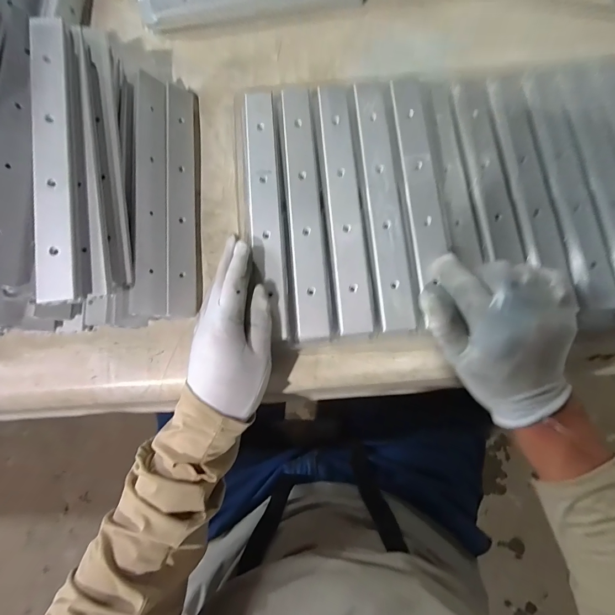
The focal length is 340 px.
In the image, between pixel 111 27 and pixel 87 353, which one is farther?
pixel 111 27

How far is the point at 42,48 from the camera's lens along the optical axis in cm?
29.4

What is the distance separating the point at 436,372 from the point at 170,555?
0.285 m

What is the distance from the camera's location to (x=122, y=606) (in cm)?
24.9

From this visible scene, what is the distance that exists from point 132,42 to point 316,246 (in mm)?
348

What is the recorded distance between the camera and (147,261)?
32.3cm

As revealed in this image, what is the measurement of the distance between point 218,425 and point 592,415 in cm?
114.4

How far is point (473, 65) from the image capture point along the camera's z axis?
37.6 centimetres

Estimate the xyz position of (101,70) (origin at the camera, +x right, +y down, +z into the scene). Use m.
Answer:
(-0.195, -0.224, 0.324)

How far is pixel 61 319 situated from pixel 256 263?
0.200 meters

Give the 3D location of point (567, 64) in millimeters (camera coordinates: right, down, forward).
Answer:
(281, -263, 370)

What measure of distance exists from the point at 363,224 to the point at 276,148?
0.119m

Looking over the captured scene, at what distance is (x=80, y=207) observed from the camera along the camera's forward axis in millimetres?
288

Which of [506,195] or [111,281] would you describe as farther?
[506,195]

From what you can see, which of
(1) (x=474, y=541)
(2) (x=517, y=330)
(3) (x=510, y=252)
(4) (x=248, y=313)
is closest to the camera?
(2) (x=517, y=330)

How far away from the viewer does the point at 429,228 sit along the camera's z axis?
327mm

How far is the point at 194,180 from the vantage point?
14.74 inches

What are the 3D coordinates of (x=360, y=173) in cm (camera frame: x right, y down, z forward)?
(5.2, -13.4, 34.0)

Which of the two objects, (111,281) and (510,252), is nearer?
(111,281)

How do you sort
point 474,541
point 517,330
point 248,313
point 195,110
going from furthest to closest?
point 474,541 → point 195,110 → point 248,313 → point 517,330

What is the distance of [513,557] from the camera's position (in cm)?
91.5

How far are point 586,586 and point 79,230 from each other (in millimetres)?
501

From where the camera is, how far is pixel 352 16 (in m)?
0.403
